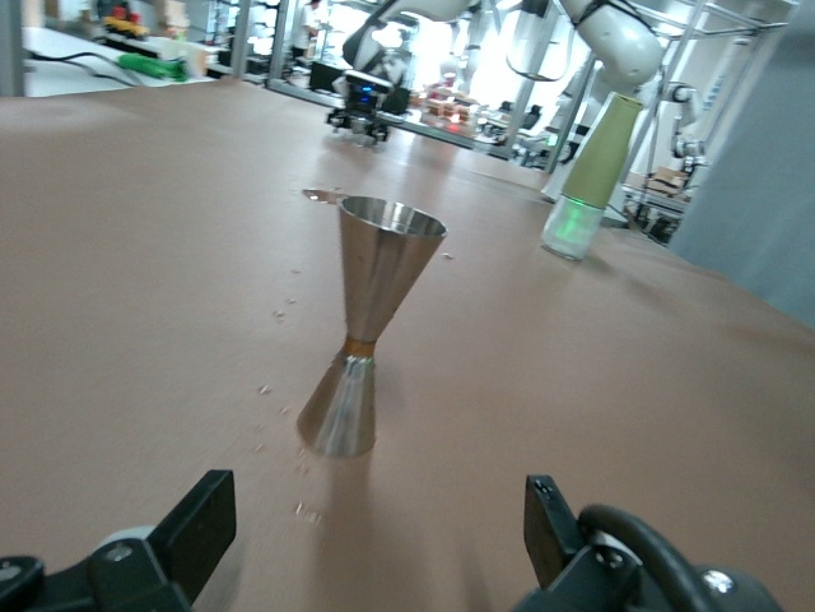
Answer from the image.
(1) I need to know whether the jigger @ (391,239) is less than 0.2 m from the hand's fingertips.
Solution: Yes.
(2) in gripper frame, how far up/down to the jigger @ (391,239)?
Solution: 0.088 m up.
